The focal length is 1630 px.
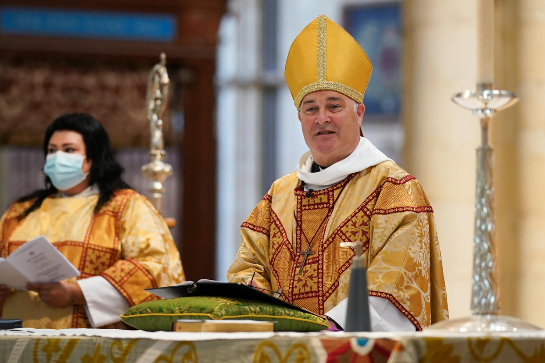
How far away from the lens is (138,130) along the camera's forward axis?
747 inches

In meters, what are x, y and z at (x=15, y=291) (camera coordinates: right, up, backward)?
(-1.36, -0.58, -8.59)

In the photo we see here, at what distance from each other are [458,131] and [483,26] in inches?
217

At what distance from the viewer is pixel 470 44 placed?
31.2 ft

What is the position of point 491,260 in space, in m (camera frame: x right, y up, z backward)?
(0.56, -0.20, -4.20)

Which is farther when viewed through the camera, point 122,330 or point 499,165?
point 499,165

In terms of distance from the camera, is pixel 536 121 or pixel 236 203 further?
pixel 236 203

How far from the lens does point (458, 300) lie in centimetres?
931

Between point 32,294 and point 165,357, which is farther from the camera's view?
point 32,294

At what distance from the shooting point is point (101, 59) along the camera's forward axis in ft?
61.9

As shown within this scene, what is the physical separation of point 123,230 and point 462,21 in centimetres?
241

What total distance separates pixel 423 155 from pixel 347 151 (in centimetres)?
316

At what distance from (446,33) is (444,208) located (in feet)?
3.42

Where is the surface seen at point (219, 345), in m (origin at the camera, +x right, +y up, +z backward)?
(-0.13, -0.40, -3.95)

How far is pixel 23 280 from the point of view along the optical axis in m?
7.89

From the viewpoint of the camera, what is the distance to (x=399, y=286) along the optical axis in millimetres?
5750

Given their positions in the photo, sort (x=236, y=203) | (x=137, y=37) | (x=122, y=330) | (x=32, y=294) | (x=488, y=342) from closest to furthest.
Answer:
(x=488, y=342) → (x=122, y=330) → (x=32, y=294) → (x=137, y=37) → (x=236, y=203)

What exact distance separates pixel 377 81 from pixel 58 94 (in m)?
6.92

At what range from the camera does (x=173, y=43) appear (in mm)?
18656

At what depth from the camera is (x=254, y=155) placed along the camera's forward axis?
2359cm

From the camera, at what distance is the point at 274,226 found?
6.88 metres

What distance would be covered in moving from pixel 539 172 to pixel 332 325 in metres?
3.29

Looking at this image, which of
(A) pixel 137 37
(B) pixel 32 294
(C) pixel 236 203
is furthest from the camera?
(C) pixel 236 203
